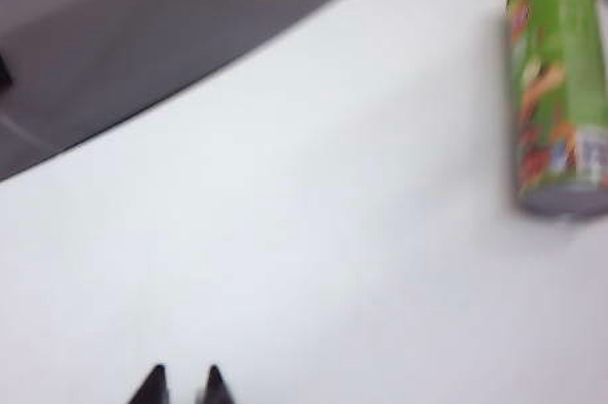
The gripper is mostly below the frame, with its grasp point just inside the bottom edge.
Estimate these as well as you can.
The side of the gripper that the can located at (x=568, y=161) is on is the right.
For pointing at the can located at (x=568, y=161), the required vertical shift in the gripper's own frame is down.
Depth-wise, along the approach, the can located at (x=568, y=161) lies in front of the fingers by 12 in.
